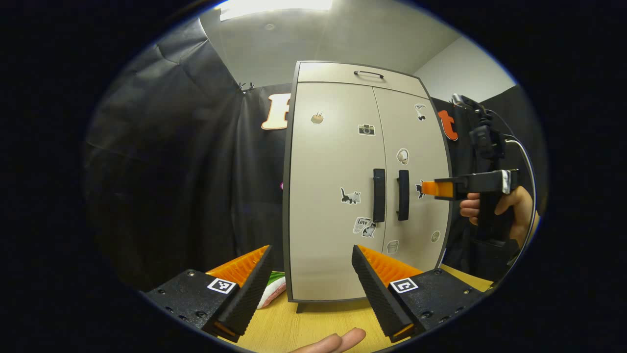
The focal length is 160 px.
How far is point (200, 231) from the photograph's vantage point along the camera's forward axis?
53.1cm

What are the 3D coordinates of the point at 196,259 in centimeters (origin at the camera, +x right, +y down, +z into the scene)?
(-51.4, 39.9, 45.4)

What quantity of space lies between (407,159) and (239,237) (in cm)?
95.6

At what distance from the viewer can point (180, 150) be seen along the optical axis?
434 millimetres

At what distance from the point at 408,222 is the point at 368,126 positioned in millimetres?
332

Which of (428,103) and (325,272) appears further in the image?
(428,103)

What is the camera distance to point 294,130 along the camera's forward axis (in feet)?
1.323

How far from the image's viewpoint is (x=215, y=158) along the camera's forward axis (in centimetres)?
68.5

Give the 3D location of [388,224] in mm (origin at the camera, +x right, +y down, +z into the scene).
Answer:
(203, 141, 375)

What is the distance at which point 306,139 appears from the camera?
400 mm

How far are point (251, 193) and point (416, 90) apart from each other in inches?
39.41

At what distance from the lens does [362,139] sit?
0.402m

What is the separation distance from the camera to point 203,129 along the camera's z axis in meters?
0.555

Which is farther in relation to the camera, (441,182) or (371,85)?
(371,85)

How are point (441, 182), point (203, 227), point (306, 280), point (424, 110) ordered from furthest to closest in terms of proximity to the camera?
point (203, 227) > point (424, 110) > point (306, 280) > point (441, 182)

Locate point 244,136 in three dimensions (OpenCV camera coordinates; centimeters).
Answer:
(-43.0, -30.1, 86.9)

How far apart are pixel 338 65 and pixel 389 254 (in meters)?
0.755

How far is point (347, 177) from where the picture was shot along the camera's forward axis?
389mm

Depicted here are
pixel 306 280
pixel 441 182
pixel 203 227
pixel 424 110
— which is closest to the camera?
pixel 441 182

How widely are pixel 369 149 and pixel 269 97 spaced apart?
0.853 meters

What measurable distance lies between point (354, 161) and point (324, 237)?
236 millimetres

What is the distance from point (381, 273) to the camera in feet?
0.285
